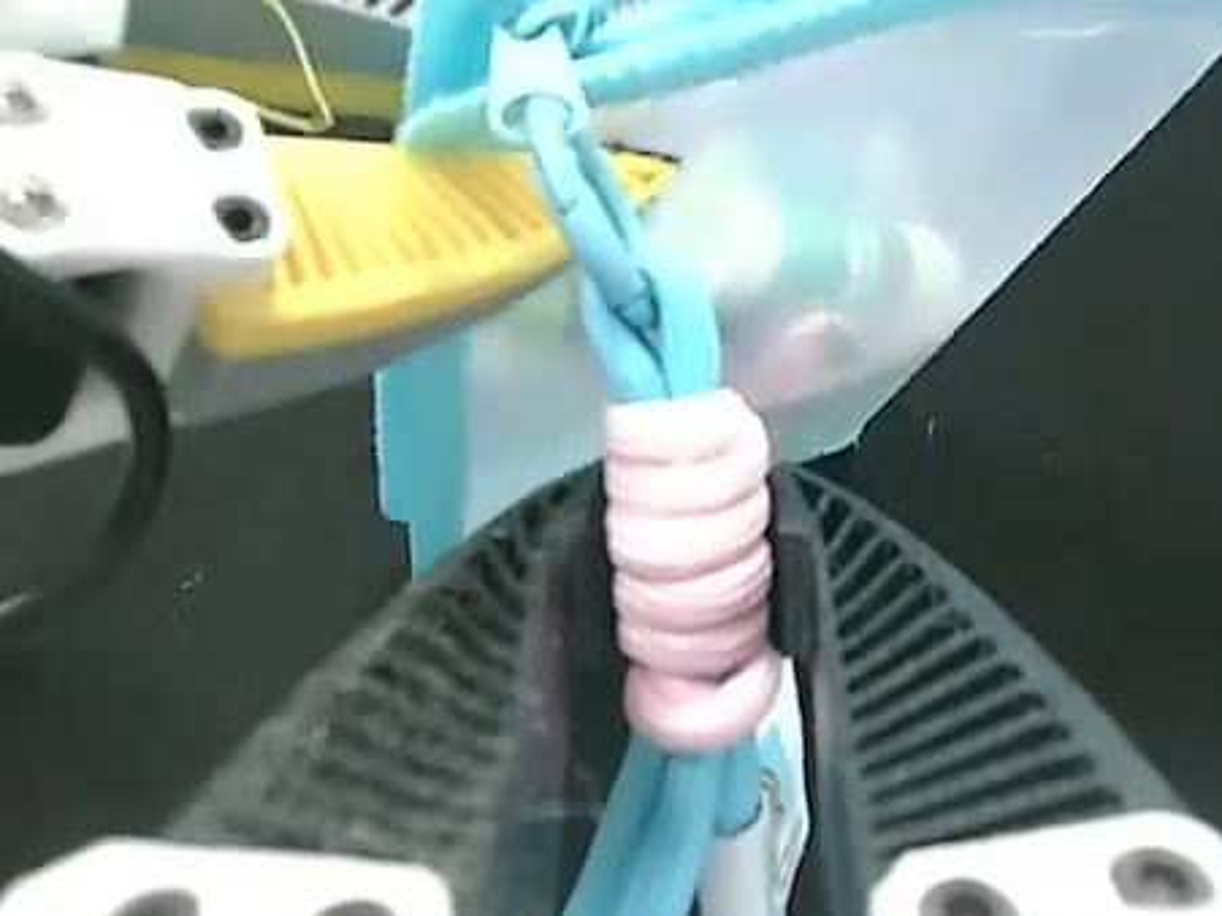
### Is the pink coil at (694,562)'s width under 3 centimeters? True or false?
true

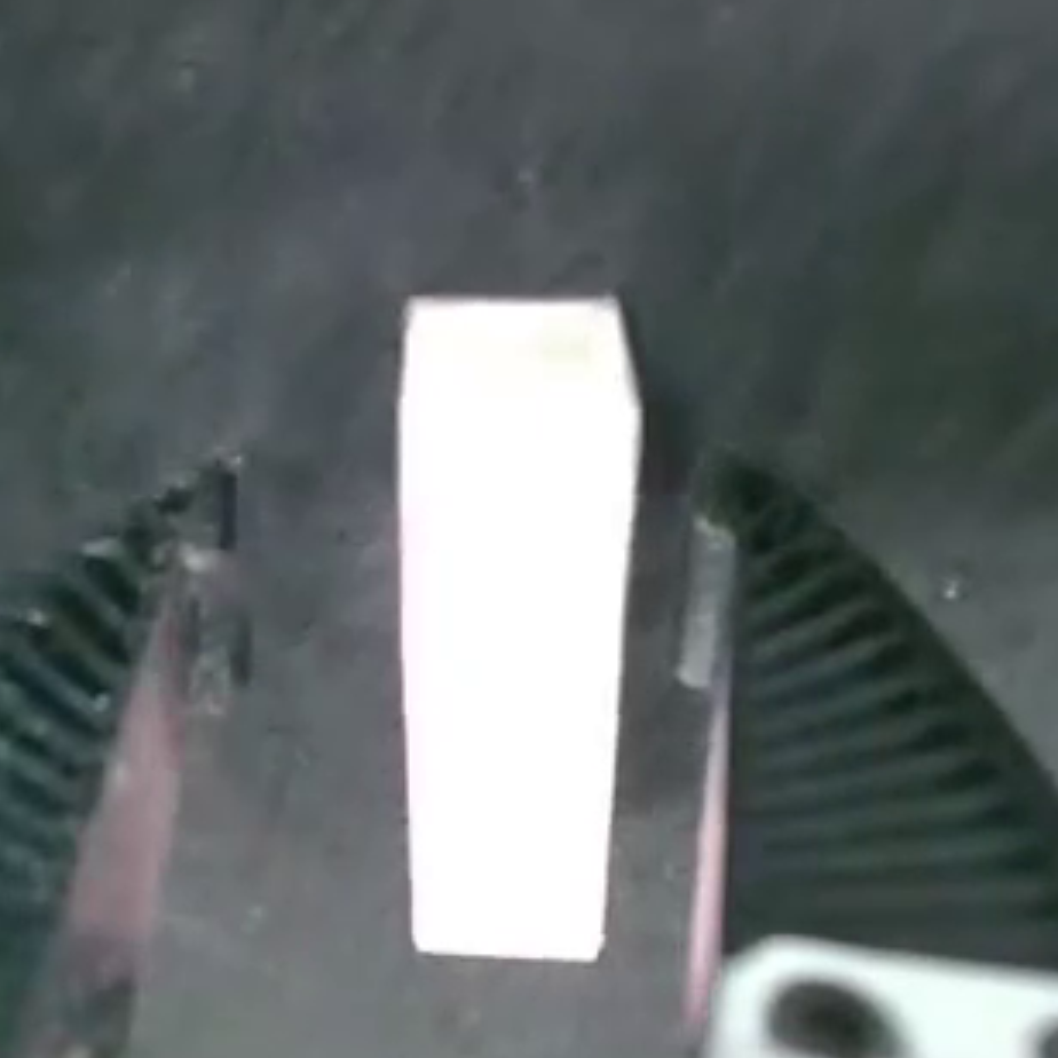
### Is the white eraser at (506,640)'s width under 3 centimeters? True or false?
true

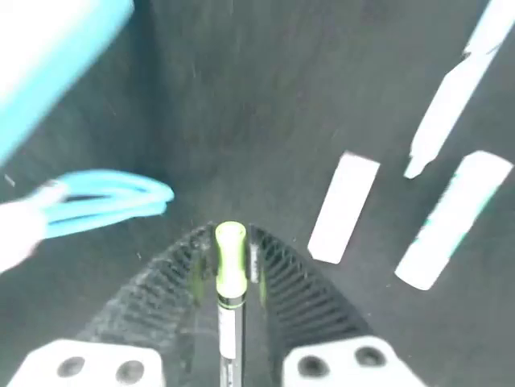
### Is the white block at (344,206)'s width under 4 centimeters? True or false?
true

